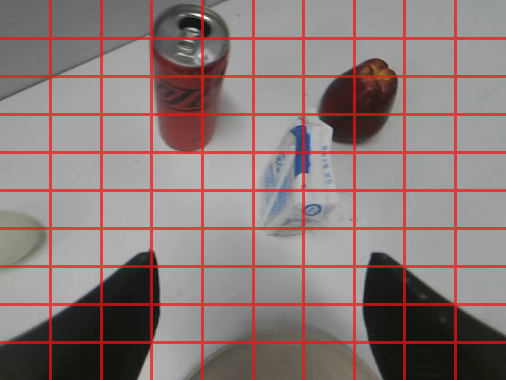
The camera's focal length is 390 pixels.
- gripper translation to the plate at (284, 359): right by 0.02 m, down by 0.18 m, forward by 0.14 m
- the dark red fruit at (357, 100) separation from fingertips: 0.29 m
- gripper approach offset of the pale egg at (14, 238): 0.19 m
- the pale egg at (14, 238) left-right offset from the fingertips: left by 0.20 m
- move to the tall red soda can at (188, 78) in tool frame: left by 0.05 m, up by 0.04 m, forward by 0.19 m
